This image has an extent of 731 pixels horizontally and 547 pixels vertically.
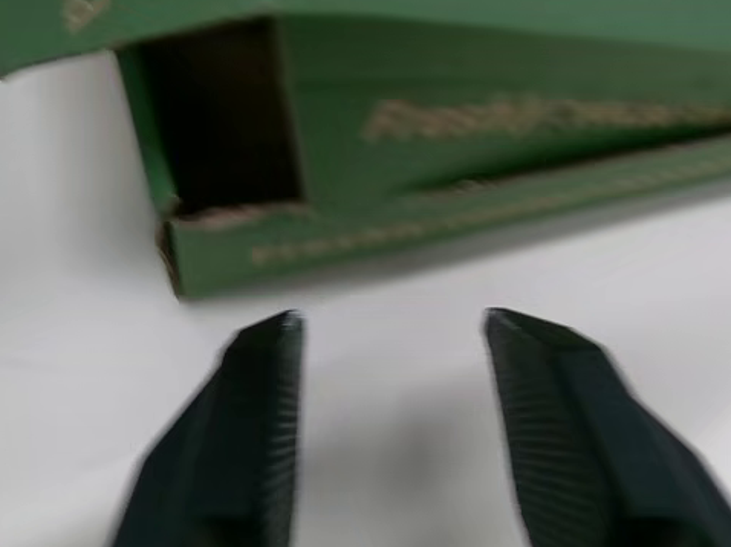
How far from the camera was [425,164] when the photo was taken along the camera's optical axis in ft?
0.388

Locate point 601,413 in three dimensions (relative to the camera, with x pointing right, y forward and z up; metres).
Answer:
(0.026, 0.067, -0.015)

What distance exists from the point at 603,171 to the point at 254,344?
0.368ft

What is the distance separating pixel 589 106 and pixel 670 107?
0.093 feet

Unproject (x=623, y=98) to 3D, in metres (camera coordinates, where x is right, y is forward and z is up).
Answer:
(0.054, 0.126, 0.037)

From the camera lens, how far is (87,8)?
0.248 feet

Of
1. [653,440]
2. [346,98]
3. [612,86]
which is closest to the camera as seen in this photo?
[653,440]

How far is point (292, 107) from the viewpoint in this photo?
0.286 feet

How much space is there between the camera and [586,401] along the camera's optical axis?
68mm

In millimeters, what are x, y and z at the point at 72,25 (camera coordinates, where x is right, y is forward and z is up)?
(-38, 76, 32)

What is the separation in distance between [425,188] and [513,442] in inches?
2.25

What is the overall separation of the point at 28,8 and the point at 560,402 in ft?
0.282

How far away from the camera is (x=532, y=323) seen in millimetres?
92

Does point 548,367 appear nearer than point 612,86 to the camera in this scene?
Yes

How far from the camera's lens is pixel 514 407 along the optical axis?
0.091 metres

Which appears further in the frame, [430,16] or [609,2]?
[609,2]

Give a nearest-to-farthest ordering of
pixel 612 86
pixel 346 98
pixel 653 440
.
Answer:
pixel 653 440 < pixel 346 98 < pixel 612 86

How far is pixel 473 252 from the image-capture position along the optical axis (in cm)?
16.5

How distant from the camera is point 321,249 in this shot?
13.5 centimetres

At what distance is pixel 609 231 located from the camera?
0.594 feet

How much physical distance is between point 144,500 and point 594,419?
0.164 feet

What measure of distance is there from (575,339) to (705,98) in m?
0.093
